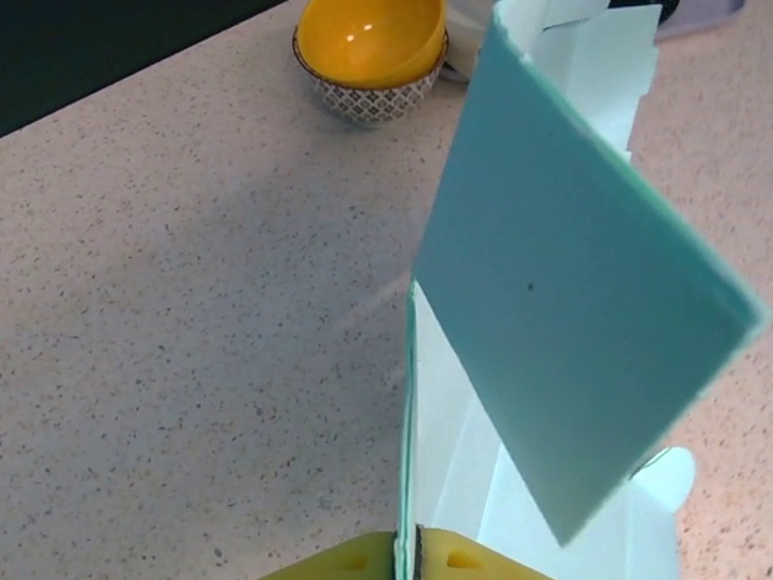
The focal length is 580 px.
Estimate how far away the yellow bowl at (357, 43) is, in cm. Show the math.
Actual span ≈ 10.7 cm
Opposite edges: (298, 44), (441, 44)
Span in the image = 441 − 298 = 143 px
Depth = focal length × actual span ÷ span in the image = 580 × 10.7 ÷ 143 = 43.4 cm
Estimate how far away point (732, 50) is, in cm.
50.7
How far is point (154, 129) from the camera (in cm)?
47.7
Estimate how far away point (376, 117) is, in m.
0.436
